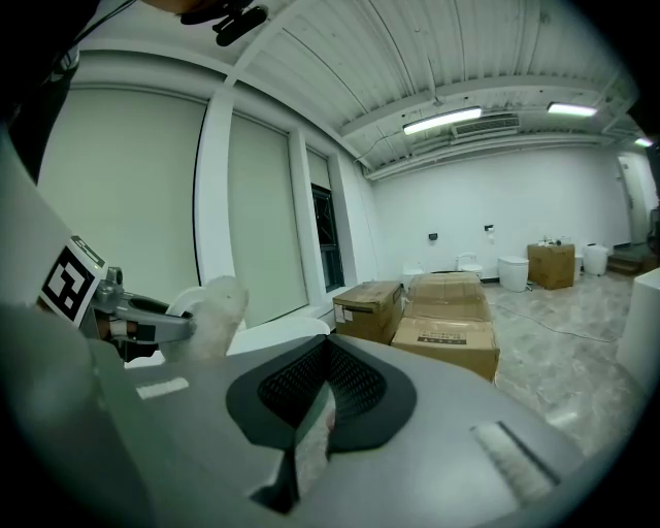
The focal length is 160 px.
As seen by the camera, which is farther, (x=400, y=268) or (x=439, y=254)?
(x=400, y=268)

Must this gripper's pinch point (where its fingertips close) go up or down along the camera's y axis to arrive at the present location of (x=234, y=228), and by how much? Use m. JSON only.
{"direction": "up", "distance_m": 0.316}

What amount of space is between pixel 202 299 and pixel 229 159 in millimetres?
1492

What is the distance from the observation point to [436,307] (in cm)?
89.0

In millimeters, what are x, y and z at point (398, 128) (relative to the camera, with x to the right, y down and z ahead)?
(1131, -2109, 1898)

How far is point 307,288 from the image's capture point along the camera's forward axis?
1652mm

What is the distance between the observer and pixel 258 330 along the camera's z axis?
97.1cm

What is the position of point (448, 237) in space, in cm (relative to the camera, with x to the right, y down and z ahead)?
(224.7, -43.8, 246.0)

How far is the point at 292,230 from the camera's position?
1.603 meters

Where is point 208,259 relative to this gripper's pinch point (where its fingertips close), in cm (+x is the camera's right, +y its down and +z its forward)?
(-73.3, -6.5, 73.3)

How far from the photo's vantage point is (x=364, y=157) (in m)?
2.560

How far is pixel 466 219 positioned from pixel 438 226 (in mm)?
538

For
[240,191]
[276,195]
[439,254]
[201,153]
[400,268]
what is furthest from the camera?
[400,268]

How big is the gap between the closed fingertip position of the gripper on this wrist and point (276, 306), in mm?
1390

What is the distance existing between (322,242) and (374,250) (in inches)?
43.44

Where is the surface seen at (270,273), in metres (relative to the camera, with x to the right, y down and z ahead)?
(-0.510, 0.114, 1.358)

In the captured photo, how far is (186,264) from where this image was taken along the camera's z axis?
84.0 centimetres

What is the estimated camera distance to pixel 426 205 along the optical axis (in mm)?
2621

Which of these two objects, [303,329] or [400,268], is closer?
[303,329]

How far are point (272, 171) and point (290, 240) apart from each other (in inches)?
29.71

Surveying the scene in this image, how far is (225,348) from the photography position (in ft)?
0.484

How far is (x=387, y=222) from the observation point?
3.108 metres

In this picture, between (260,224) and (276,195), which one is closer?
(260,224)

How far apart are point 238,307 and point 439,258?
10.817 feet

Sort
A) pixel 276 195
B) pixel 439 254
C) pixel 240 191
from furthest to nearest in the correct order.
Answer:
1. pixel 439 254
2. pixel 276 195
3. pixel 240 191

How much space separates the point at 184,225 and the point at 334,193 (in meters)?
1.966

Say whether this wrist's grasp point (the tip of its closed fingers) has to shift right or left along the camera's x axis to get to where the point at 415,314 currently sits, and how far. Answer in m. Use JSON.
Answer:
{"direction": "right", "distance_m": 0.604}
